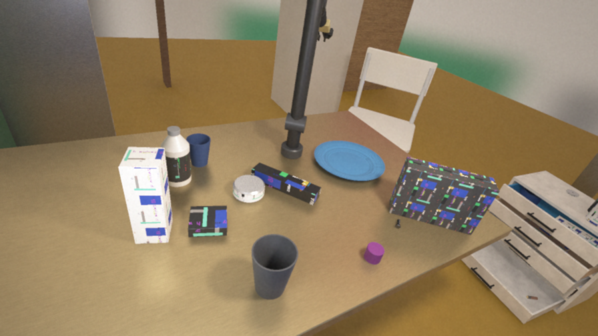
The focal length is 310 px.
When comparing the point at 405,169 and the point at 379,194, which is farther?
the point at 379,194

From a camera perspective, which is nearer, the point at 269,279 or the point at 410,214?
the point at 269,279

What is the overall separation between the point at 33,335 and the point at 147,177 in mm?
300

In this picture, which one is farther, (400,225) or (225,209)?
(400,225)

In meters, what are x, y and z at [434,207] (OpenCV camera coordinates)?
(0.361, 0.106, 0.835)

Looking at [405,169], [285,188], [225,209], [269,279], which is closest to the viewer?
[269,279]

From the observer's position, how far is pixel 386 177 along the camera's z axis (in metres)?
1.026

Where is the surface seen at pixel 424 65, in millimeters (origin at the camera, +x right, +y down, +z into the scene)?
(743, -605, 1845)

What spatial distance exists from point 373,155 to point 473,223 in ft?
1.274

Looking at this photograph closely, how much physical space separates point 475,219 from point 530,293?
1.159 meters

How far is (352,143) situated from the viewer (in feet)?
3.764

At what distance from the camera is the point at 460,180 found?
0.779 m

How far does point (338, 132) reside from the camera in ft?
4.084

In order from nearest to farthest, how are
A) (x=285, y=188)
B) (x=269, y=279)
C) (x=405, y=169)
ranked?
(x=269, y=279), (x=405, y=169), (x=285, y=188)

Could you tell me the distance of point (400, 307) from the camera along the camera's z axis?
4.709 ft

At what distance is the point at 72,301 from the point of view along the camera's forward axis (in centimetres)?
55.3

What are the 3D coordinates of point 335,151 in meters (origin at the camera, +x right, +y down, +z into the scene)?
(0.129, -0.058, 1.107)

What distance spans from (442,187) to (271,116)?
2.225 m

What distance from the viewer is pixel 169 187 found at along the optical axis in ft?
2.741

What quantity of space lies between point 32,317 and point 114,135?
1664 mm

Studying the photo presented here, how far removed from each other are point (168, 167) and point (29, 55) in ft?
4.462

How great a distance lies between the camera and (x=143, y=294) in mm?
582

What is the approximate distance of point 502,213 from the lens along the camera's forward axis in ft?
5.274
